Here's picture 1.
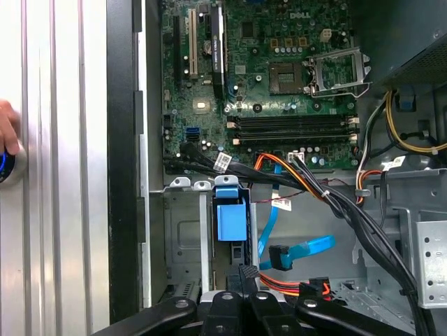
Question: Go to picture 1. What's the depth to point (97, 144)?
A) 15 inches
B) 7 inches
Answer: A

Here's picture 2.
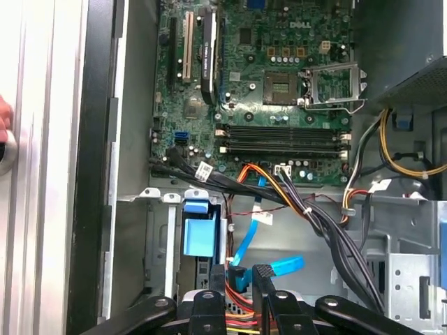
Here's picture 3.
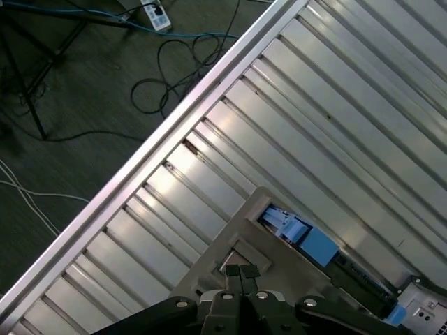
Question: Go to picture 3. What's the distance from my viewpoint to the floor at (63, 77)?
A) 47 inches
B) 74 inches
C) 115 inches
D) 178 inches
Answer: A

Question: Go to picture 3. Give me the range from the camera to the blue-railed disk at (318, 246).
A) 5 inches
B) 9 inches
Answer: B

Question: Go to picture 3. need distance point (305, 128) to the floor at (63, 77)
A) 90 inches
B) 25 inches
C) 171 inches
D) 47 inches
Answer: D

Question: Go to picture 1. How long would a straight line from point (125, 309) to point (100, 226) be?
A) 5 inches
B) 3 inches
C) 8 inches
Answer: C

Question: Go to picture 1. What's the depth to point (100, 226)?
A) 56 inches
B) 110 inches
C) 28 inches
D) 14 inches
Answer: D

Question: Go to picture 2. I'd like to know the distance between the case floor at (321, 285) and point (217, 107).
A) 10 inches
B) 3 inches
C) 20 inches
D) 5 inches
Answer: A

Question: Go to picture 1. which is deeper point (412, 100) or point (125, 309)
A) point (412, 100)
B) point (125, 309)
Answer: A

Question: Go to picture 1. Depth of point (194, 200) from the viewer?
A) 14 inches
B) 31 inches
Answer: A

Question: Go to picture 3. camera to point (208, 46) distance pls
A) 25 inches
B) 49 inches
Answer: B

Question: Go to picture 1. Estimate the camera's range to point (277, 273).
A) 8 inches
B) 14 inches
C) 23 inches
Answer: B

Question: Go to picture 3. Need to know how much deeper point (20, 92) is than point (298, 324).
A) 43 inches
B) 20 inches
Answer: A

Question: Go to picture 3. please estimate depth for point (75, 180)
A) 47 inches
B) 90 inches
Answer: A

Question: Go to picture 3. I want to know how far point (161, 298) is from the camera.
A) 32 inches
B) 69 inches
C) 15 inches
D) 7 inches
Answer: C

